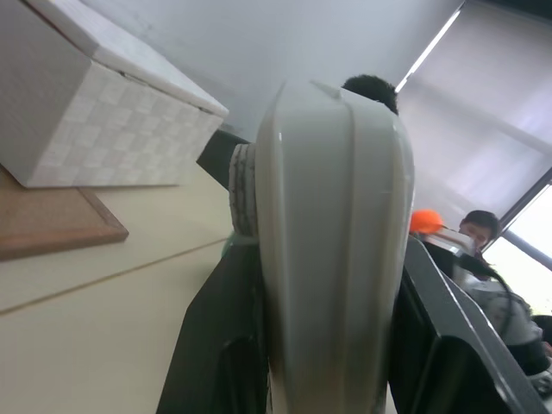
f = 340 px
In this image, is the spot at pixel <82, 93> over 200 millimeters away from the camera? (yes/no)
Yes.
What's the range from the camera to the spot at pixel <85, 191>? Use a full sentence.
The depth of the spot at pixel <85, 191> is 416 millimeters.
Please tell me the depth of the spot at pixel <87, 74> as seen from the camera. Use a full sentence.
The camera is separated from the spot at pixel <87, 74> by 324 millimeters.
